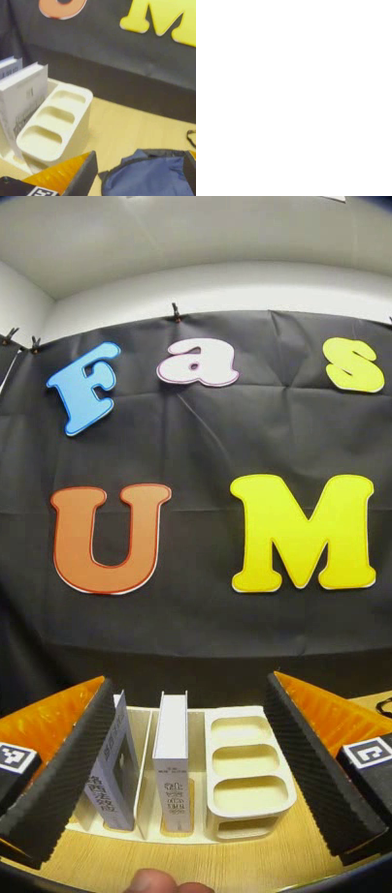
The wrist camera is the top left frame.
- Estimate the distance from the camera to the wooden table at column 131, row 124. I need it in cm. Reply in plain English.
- The depth is 70.0 centimeters.
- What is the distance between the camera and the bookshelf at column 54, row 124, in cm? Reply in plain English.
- The bookshelf at column 54, row 124 sits about 42.1 centimeters away.
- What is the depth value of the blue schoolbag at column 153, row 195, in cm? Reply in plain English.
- Close to 33.8 centimeters.
